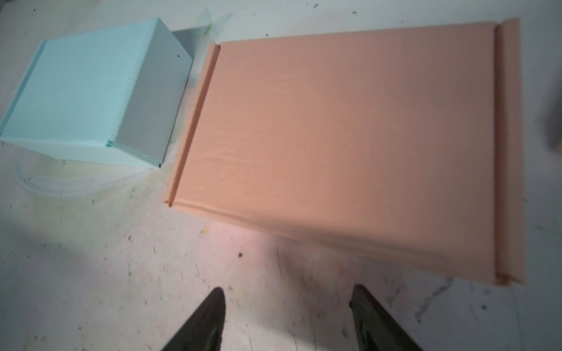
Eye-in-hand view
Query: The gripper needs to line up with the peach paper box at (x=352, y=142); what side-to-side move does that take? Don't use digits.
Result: right: three centimetres
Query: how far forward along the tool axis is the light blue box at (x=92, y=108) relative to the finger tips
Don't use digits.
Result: ten centimetres
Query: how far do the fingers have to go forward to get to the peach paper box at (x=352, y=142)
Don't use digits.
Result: three centimetres
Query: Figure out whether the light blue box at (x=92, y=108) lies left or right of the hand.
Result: left
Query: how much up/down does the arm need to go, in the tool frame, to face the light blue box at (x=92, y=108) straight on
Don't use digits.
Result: up: seven centimetres
